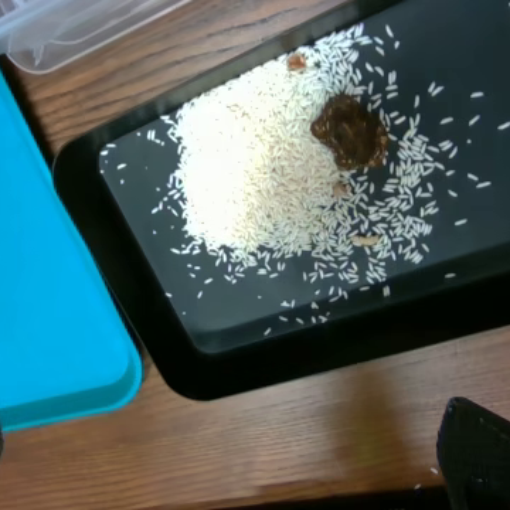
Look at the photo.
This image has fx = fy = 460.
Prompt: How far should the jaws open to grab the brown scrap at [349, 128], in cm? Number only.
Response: 3.0

